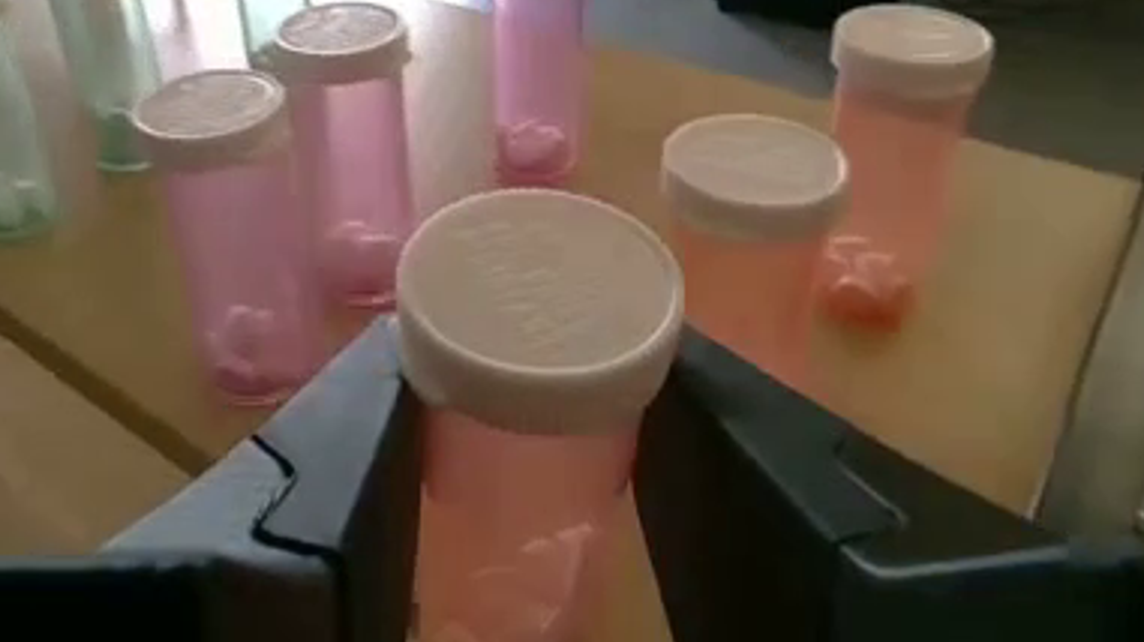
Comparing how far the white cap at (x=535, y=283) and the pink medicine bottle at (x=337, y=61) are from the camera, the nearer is the white cap.
